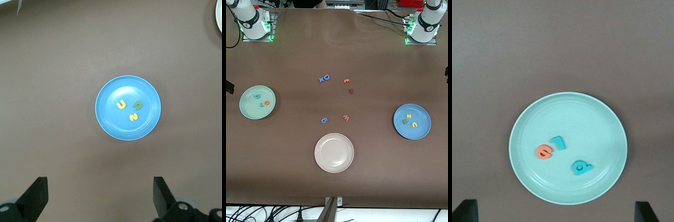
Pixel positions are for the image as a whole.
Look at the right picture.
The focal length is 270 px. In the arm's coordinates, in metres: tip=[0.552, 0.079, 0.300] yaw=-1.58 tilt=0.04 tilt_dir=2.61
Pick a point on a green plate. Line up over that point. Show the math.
Green plate: at (527, 171)
Spot straight below the gripper: (572, 118)
Offset right in the image ≈ -0.081 m
Offset up in the image ≈ -0.096 m
Image right, in the arm's axes = (cos(yaw), sin(yaw)) = (cos(-1.58), sin(-1.58)) = (-0.009, -1.000)
Image up, in the arm's axes = (-sin(yaw), cos(yaw)) = (1.000, -0.009)
Move = offset right × image right + offset up × image up = -0.081 × (-0.009, -1.000) + (-0.096) × (1.000, -0.009) = (-0.095, 0.082) m
New position = tip + move = (0.552, 0.079) + (-0.095, 0.082) = (0.457, 0.161) m
Length of the move = √((-0.095)² + 0.082²) = 0.125 m
Already lined up (within 0.02 m)? 0.125 ≥ 0.02, so no
